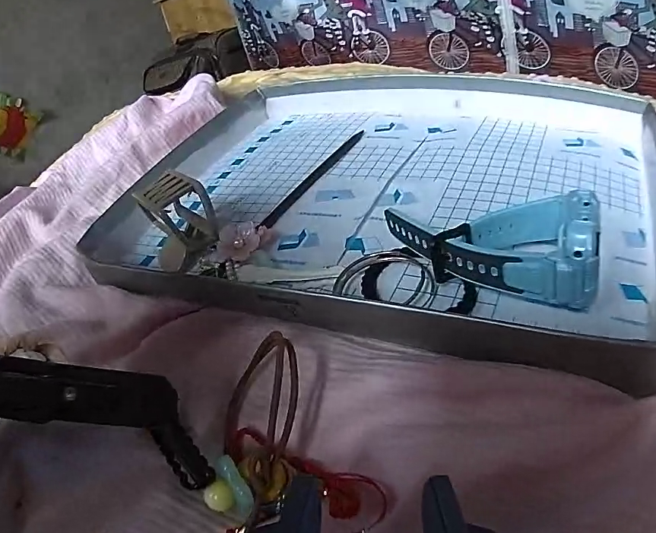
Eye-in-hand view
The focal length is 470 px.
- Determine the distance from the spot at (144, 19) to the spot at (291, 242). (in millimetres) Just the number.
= 2482
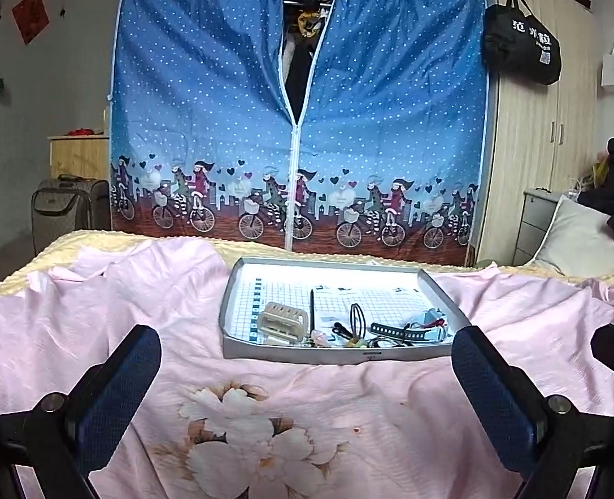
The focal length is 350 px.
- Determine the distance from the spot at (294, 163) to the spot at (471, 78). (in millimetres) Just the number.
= 795
